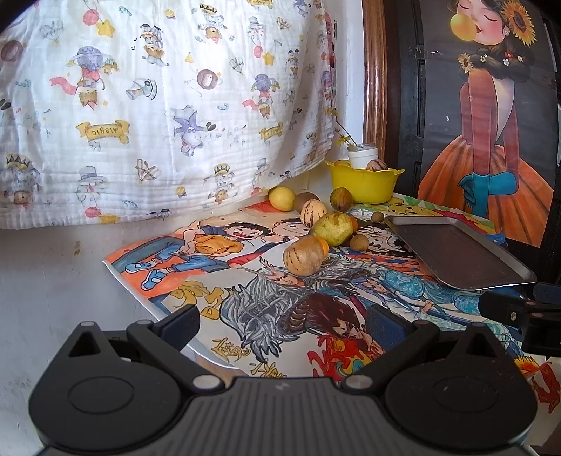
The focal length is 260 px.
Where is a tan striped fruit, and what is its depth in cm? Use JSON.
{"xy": [303, 255], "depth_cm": 28.2}
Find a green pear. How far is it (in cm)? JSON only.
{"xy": [332, 228], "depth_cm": 36.6}
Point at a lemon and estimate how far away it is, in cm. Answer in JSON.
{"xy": [281, 198], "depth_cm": 54.0}
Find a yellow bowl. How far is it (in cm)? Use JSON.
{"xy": [363, 184], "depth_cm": 60.1}
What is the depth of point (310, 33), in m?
0.492
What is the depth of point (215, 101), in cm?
34.1
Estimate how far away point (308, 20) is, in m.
0.430
